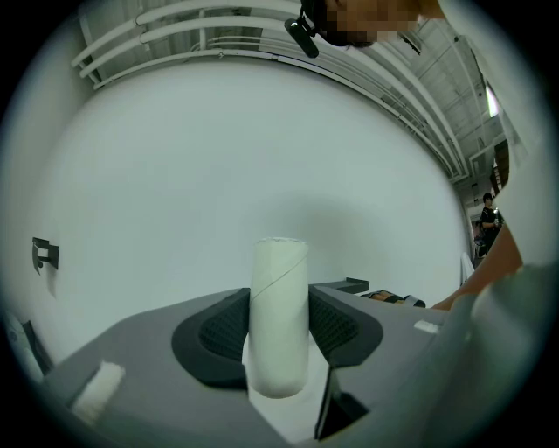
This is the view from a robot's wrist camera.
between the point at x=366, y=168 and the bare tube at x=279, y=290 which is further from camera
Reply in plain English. Looking at the point at x=366, y=168 and the bare tube at x=279, y=290, the one further back is the point at x=366, y=168.
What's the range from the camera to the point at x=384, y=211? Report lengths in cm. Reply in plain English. The range from the camera to the point at x=384, y=211 is 47.5 cm.
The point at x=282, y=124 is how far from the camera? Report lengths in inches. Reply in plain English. In camera coordinates, the point at x=282, y=124 has a depth of 18.0 in.
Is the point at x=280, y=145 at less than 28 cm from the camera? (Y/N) N
